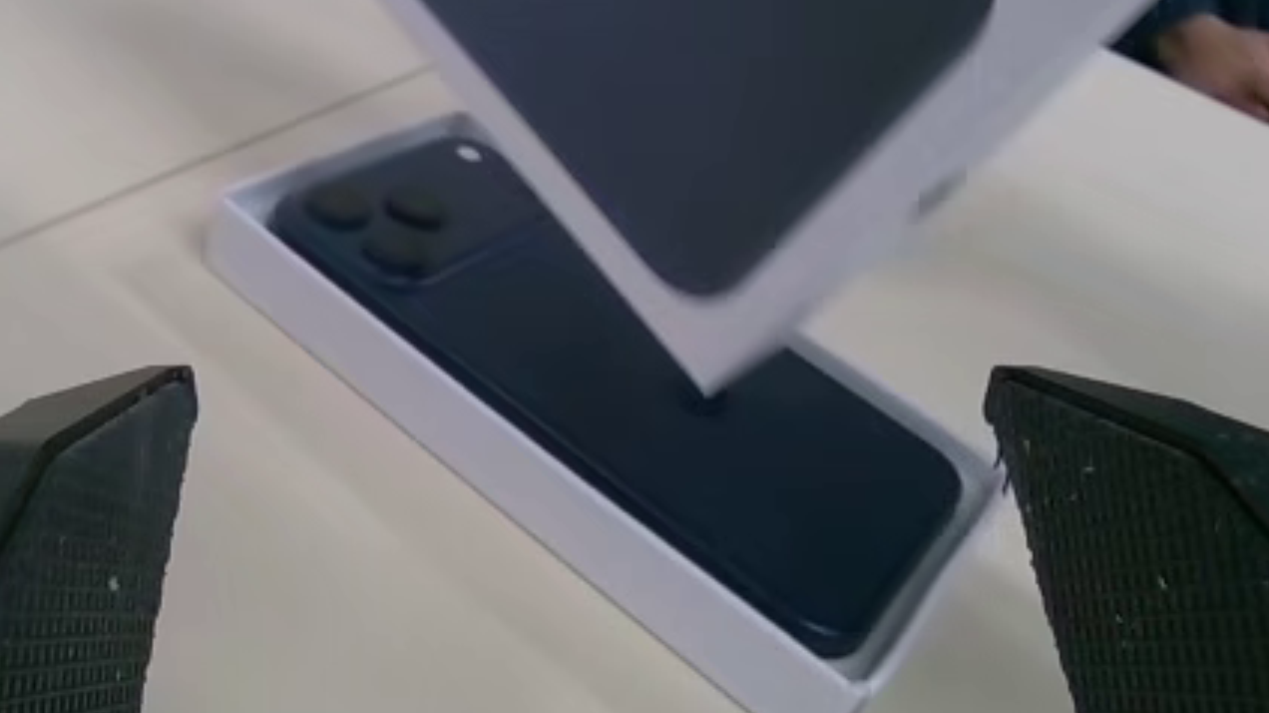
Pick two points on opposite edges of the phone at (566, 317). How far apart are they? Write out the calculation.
Physical size ≈ 15.7 cm
Edges: (367, 168), (908, 574)
Apparent size = sqrt((908 - 367)^2 + (574 - 168)^2) = 676 px
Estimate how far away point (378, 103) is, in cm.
36.7
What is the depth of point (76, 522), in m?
0.077
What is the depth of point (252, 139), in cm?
33.4
